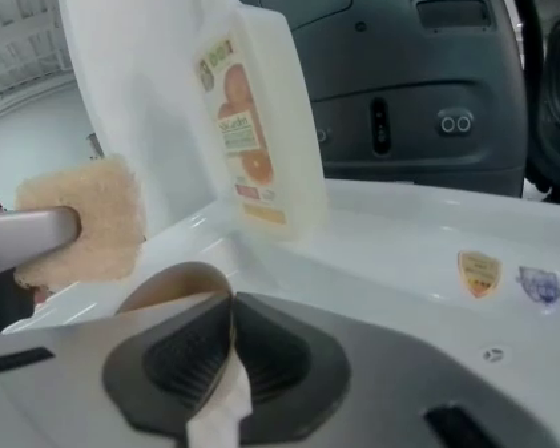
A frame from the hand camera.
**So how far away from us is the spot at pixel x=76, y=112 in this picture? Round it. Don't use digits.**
One hundred seventy-one centimetres

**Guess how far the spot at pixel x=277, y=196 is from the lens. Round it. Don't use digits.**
Nineteen centimetres

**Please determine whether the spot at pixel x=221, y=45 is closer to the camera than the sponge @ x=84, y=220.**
Nope

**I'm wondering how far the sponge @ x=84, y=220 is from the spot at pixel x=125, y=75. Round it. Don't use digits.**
Twenty-three centimetres

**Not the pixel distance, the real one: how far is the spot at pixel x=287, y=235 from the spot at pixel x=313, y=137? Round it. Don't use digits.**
Ten centimetres

